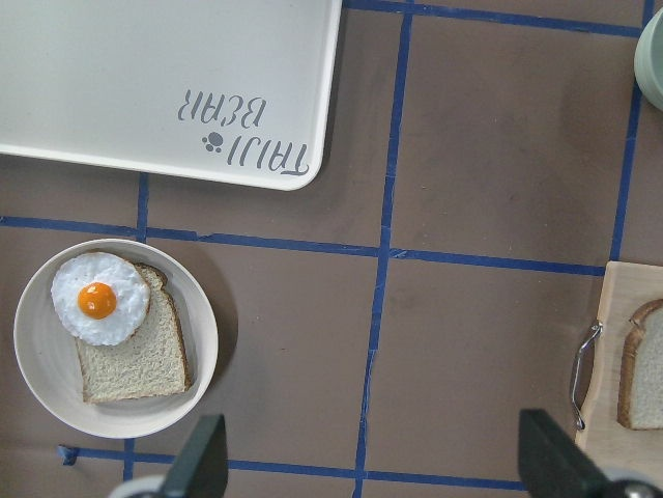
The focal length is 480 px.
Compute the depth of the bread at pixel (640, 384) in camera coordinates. 0.480 m
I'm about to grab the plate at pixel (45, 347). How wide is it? 0.196 m
